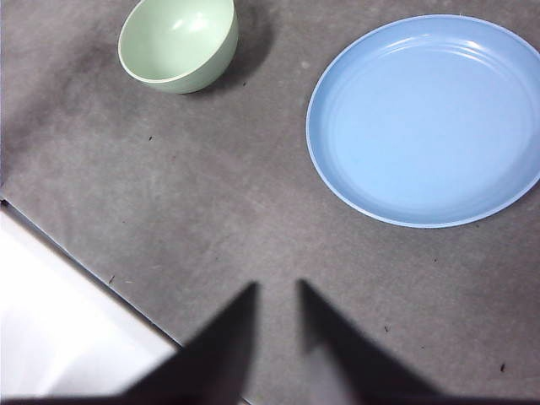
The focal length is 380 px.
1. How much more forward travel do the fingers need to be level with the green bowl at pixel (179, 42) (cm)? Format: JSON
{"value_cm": 38.2}
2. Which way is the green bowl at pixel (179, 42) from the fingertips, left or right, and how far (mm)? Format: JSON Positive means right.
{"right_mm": -115}
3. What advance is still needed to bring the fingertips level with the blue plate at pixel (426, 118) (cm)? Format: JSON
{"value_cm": 24.2}
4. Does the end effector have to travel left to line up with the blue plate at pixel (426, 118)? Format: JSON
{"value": false}
